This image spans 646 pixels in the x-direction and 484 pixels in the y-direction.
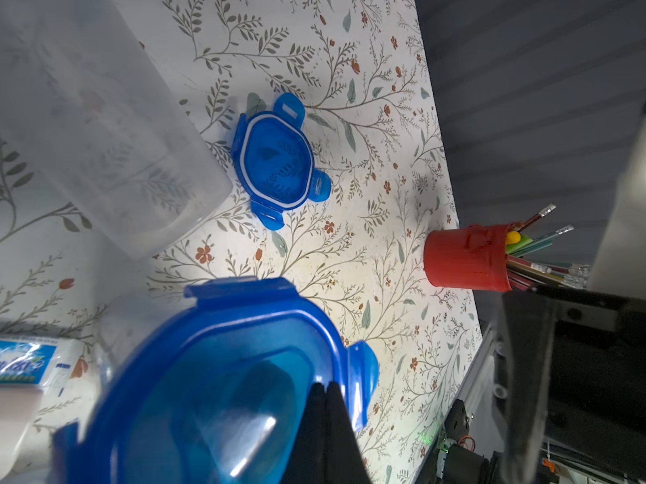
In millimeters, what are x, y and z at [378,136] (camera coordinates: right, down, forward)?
(77, -136, 375)

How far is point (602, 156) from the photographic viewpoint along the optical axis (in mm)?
421

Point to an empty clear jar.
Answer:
(80, 126)

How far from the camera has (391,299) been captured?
0.376 m

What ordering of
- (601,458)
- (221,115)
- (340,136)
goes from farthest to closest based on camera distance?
1. (340,136)
2. (221,115)
3. (601,458)

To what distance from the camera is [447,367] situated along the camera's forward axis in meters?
0.484

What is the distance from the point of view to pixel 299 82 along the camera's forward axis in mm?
286

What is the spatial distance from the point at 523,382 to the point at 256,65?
28.6cm

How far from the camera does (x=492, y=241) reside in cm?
37.3

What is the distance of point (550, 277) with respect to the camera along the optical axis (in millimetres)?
342

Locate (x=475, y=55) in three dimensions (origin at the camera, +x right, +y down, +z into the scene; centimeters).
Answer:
(26.9, -30.9, 48.0)

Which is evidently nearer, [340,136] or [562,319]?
[562,319]

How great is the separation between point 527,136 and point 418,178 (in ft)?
0.702

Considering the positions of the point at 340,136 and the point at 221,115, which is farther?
the point at 340,136

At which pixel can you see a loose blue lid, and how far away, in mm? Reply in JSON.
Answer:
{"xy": [277, 161], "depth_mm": 259}

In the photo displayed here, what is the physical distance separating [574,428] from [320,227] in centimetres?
22.9

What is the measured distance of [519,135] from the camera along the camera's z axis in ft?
1.574

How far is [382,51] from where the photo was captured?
389mm

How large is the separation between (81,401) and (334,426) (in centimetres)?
17.7
